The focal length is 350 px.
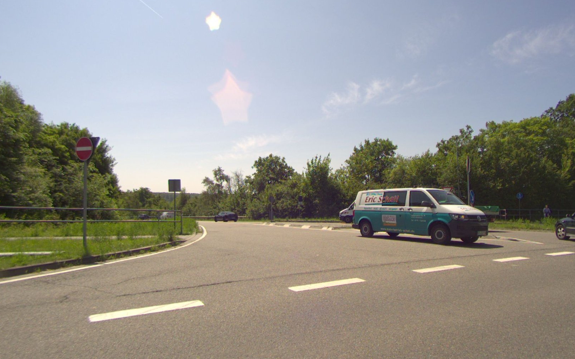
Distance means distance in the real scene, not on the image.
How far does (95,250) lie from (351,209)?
33.9 feet

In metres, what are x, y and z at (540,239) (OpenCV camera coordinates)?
(9.52, 2.17, 13.38)

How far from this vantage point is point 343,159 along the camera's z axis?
44990 millimetres

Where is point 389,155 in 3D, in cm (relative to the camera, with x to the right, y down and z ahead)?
(1223, -277, 4272)

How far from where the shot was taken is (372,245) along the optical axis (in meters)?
10.7

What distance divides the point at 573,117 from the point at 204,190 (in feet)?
189

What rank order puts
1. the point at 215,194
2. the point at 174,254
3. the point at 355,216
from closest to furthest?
the point at 174,254 → the point at 355,216 → the point at 215,194

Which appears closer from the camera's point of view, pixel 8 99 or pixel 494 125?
pixel 8 99

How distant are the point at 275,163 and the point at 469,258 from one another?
1945 inches

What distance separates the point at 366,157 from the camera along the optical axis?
45160 mm

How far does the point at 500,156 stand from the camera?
117 ft

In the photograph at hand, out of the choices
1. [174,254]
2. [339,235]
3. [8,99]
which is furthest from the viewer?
[8,99]

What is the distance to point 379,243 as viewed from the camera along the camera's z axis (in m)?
11.0

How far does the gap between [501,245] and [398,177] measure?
1149 inches

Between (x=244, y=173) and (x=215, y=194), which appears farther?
(x=215, y=194)

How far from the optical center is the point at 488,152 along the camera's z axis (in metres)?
37.1

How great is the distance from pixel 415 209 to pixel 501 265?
4.96m

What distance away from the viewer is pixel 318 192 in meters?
41.8

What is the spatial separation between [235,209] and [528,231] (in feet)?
143

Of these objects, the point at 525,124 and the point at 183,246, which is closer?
the point at 183,246

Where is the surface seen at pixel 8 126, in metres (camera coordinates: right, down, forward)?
(-17.91, -3.26, 22.15)

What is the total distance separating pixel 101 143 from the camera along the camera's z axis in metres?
41.4

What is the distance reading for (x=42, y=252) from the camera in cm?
741
